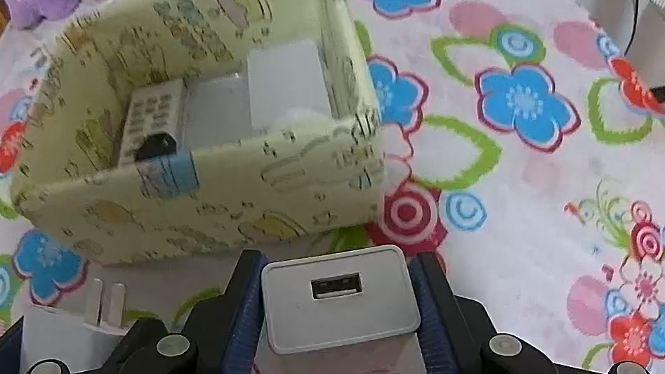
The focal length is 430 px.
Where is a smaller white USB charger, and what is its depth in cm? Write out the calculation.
Pixel: (342, 299)
Edge pixels: (266, 311), (412, 288)
Size in the image = sqrt((412 - 266)^2 + (311 - 288)^2) = 148 px
Real size ≈ 3.8 cm
Depth = focal length * real size / size in the image = 430 * 3.8 / 148 = 11.0 cm
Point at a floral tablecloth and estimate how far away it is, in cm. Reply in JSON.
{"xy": [517, 235], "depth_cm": 24.4}
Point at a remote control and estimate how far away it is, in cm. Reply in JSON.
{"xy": [152, 119], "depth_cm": 29.0}
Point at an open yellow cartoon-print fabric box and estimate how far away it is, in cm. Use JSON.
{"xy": [229, 193], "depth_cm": 19.9}
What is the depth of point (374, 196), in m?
0.230
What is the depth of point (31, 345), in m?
0.116
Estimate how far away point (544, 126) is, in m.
0.287
